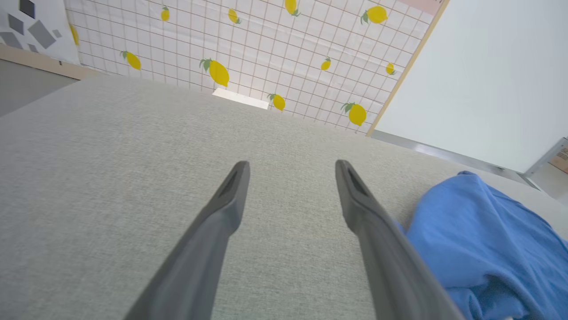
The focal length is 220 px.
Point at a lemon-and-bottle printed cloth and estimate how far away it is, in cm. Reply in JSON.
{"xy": [312, 56], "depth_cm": 79.0}
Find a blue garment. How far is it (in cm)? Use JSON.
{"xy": [491, 249], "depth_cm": 19.7}
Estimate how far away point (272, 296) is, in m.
0.16
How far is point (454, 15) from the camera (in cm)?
81.3
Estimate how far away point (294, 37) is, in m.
0.76
